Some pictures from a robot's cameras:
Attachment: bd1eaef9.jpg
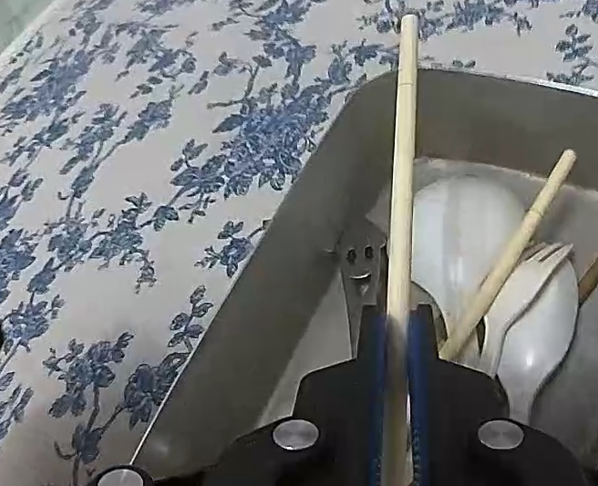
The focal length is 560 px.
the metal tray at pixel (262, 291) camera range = 0.192 metres
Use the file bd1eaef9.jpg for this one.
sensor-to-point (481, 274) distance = 0.185 metres
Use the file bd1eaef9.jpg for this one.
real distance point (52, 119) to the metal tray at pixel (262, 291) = 0.281 metres
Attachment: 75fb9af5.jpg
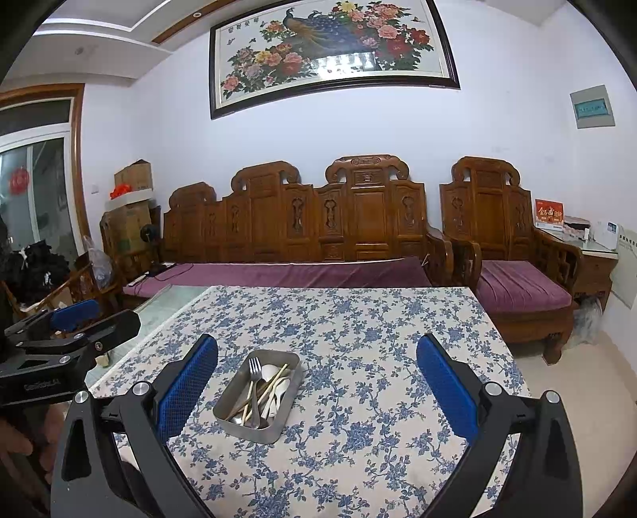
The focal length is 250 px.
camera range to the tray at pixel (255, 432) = 0.332 metres
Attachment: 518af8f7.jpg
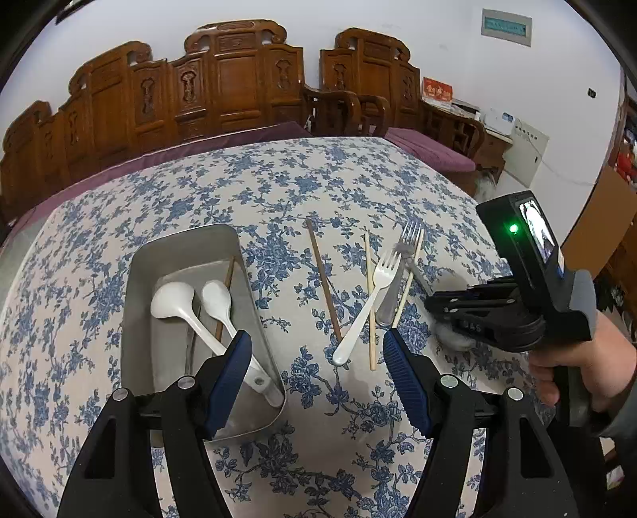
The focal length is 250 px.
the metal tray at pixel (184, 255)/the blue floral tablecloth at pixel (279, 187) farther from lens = the blue floral tablecloth
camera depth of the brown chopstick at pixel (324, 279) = 0.274 metres
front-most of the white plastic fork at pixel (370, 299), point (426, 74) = the white plastic fork at pixel (370, 299)
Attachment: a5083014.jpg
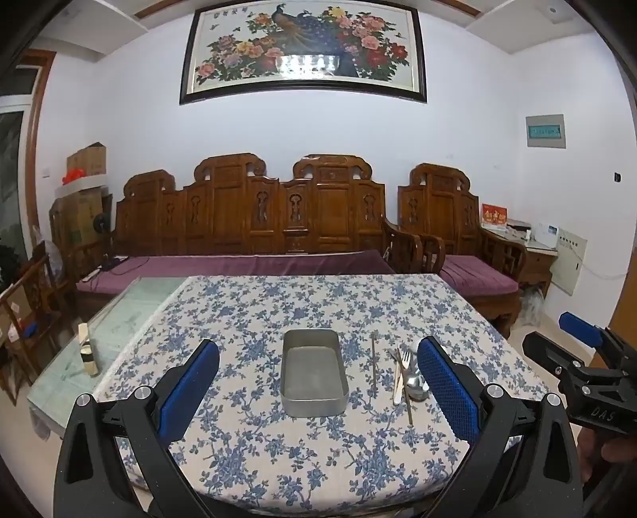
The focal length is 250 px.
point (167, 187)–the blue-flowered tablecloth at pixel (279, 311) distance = 1.462 metres
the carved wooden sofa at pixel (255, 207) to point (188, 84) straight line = 1.164 metres
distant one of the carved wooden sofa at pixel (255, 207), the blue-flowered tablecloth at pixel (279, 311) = the carved wooden sofa
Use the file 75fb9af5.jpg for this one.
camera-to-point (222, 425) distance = 0.352 metres
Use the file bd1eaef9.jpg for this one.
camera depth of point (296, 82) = 0.310 metres
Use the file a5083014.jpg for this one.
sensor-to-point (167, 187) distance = 1.486 metres
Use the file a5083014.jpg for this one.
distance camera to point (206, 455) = 0.288 metres
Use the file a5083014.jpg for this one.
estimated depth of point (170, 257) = 1.515 metres
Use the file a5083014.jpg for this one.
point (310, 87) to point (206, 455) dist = 1.877 metres
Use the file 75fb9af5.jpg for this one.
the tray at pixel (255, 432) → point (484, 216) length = 1.597 metres
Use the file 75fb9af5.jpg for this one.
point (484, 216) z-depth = 1.257 metres
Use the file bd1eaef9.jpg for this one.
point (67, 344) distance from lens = 0.265 metres
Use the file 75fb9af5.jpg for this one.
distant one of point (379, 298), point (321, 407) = point (379, 298)
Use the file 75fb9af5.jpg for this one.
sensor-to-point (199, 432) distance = 0.361 metres
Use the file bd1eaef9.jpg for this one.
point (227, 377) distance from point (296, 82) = 0.184 metres
